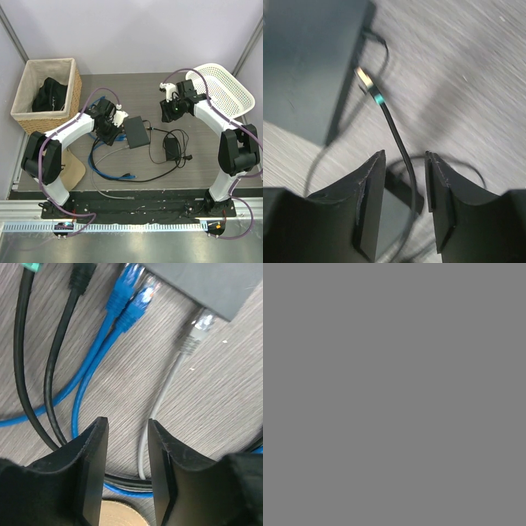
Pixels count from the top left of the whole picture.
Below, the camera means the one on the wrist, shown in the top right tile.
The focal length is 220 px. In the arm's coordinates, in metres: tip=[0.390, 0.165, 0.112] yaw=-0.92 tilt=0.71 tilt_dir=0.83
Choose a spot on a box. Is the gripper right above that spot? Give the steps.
Box: at (304, 59)
Going straight down, the gripper lands at: (419, 132)
Offset right in the picture ≈ -0.116 m
Offset up in the picture ≈ 0.076 m
Picture right, in the arm's axes = (cos(yaw), sin(yaw)) = (cos(-0.92), sin(-0.92)) = (0.606, -0.796)
Picture up, in the arm's axes = (-sin(yaw), cos(yaw)) = (0.796, 0.606)
Move = offset right * picture right + offset up * picture up = -0.116 * (0.606, -0.796) + 0.076 * (0.796, 0.606) = (-0.010, 0.138) m
New position = tip + move = (0.390, 0.165) + (-0.010, 0.138) = (0.380, 0.303) m
Length of the move = sqrt((-0.010)^2 + 0.138^2) = 0.138 m
Lined up (within 0.02 m)? 0.138 >= 0.02, so no
